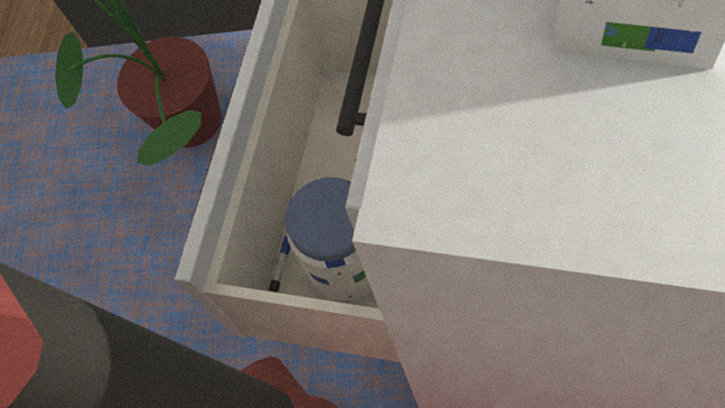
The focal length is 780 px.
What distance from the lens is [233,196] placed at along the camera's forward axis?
1.991 ft

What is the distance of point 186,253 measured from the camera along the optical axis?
55.9 cm

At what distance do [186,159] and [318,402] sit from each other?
36.9 centimetres

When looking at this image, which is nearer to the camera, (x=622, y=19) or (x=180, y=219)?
(x=622, y=19)

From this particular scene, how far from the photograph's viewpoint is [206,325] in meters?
0.892

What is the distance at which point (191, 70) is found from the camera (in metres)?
0.922

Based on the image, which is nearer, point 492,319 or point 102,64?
point 492,319

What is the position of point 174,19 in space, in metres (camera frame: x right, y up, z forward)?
(-0.464, 0.456, 1.916)

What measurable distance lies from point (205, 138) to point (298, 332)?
1.412 feet

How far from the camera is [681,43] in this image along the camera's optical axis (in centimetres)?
34.1

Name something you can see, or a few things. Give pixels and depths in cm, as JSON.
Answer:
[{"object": "jar", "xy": [326, 239], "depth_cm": 59.4}]

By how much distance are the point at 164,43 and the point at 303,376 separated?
1.417 ft

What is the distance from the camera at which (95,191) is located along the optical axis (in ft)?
3.250

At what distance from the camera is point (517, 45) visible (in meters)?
0.373

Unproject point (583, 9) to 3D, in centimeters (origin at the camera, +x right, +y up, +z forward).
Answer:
(9.6, 8.4, 33.7)

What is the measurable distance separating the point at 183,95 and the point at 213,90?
48 millimetres

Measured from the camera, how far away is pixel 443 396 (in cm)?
62.1

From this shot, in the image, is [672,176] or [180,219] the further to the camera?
[180,219]
